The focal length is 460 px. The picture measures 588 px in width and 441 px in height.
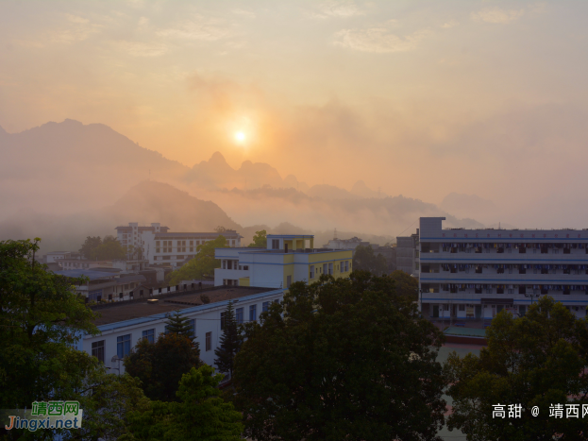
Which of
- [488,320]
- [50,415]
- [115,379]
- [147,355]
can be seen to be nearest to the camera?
[50,415]

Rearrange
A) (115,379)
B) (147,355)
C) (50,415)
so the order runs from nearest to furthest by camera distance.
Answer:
(50,415), (115,379), (147,355)

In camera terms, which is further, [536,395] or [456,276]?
[456,276]

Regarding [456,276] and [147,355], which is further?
[456,276]

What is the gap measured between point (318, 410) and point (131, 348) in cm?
1144

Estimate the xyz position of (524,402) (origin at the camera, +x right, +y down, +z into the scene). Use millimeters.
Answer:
(7740, 6128, 15223)

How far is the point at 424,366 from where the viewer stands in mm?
17257

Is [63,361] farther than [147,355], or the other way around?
[147,355]

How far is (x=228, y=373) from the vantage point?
3055 centimetres

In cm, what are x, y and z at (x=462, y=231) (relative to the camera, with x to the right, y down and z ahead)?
(2006, 137, 5422)

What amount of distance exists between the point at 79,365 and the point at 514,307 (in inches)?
2065

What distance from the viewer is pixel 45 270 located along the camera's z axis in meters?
12.7

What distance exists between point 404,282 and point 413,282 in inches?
69.7

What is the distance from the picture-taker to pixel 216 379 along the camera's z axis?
11.8 metres

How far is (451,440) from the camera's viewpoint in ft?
74.3

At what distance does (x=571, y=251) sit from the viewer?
52.9 m

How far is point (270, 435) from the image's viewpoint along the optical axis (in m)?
17.9

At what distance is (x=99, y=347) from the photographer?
22.1 metres

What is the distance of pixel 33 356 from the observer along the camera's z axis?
11.0m

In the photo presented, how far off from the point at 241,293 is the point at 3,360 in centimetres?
2769

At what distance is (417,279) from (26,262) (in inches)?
2417

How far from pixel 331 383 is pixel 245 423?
3.44 m

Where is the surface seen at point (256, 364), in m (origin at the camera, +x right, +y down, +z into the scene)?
(-1.43, 5.48, 17.35)
